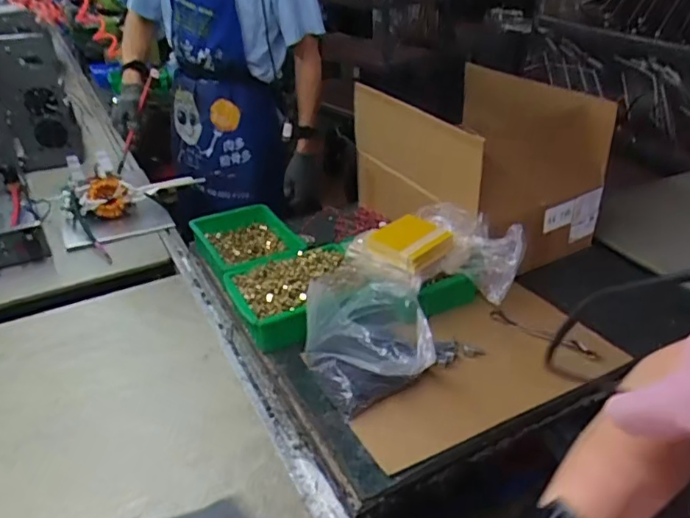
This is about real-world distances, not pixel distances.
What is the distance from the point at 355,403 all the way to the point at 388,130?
602mm

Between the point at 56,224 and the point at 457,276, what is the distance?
99.9 centimetres

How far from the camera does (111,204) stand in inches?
55.26

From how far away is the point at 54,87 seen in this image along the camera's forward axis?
1.695 metres

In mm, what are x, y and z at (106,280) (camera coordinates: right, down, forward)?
(-511, 46, 1175)

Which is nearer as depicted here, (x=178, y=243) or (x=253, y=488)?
(x=253, y=488)

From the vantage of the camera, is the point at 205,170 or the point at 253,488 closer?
the point at 253,488

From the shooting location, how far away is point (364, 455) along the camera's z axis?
0.733m

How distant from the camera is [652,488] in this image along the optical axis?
1.219 ft

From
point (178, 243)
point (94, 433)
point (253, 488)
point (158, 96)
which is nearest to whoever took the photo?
point (253, 488)

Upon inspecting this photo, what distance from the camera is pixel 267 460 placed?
0.763 meters

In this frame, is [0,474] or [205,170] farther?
[205,170]

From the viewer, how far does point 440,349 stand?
916 millimetres

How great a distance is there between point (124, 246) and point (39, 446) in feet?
1.910

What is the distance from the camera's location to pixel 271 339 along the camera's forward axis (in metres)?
0.916

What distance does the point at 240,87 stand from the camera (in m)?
1.488

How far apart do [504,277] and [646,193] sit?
73.3cm

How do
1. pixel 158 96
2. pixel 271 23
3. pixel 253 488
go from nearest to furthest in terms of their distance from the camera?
pixel 253 488 < pixel 271 23 < pixel 158 96

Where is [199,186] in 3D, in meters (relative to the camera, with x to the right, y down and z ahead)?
(-0.428, -0.214, 1.616)

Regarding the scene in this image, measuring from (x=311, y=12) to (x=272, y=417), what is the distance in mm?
1133

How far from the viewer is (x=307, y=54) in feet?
4.914

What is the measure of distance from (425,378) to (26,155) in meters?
1.476

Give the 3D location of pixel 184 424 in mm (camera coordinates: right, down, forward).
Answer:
(-244, 252, 832)
